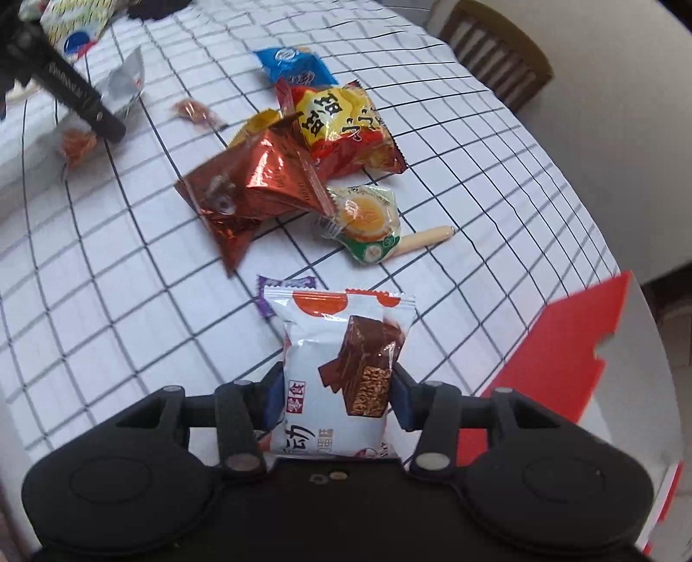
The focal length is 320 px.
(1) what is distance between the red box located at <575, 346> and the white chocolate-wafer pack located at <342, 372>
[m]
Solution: 0.171 m
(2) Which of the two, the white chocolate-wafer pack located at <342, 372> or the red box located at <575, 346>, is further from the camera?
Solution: The red box
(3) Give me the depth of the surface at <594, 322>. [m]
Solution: 0.180 m
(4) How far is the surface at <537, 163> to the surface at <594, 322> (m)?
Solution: 0.295 m
